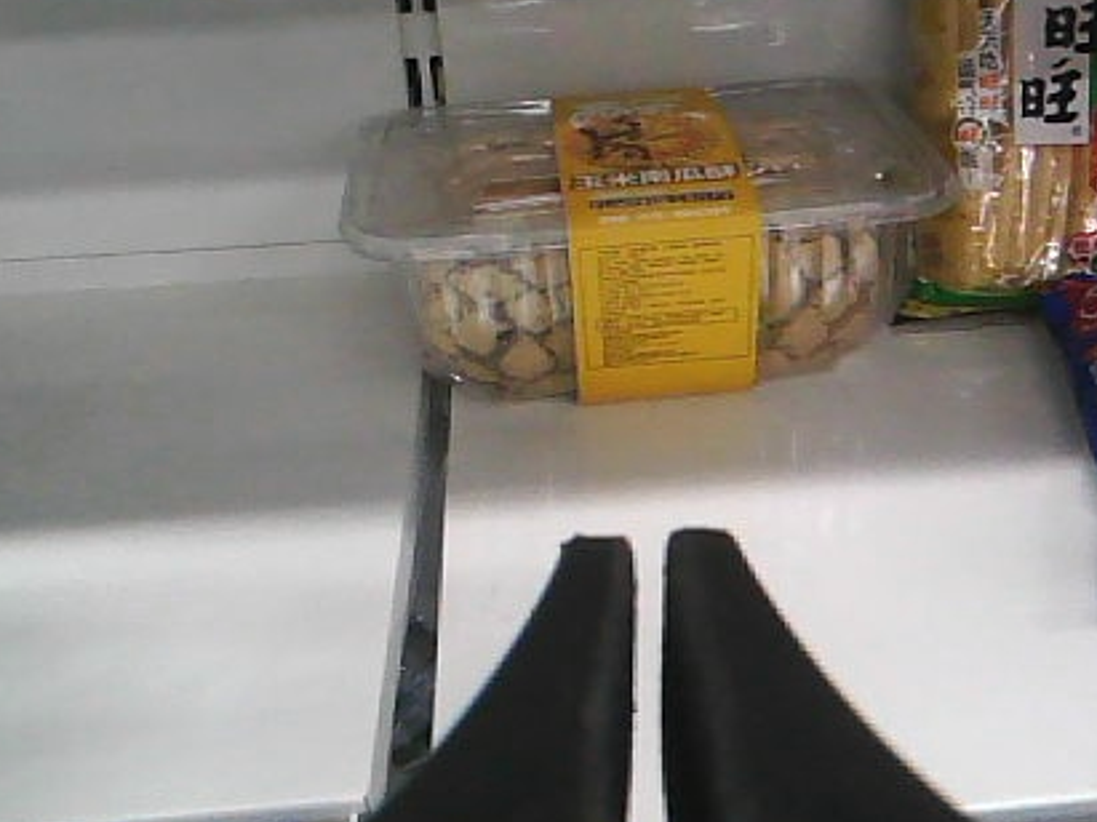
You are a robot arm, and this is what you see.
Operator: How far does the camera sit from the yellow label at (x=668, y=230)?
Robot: The camera is separated from the yellow label at (x=668, y=230) by 48.8cm.
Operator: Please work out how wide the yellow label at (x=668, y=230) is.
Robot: From the image, the width of the yellow label at (x=668, y=230) is estimated at 7.2cm.
